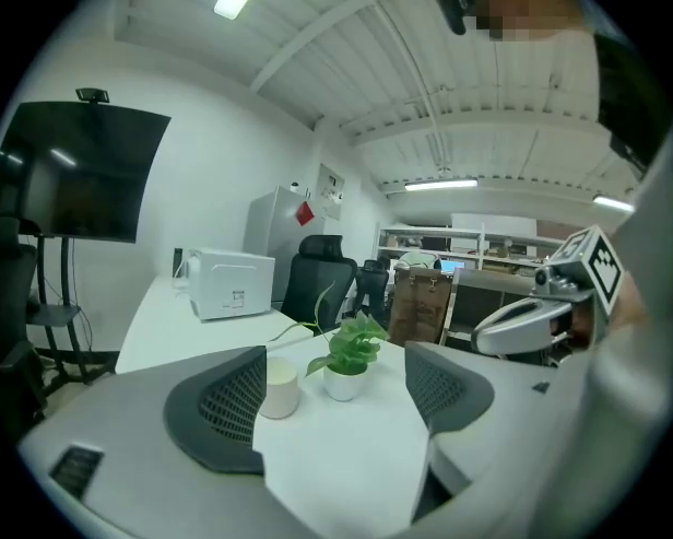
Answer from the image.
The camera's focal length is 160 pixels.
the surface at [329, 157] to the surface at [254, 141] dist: 0.9 m
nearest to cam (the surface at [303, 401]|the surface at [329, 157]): the surface at [303, 401]
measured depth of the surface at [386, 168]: 2.7 m
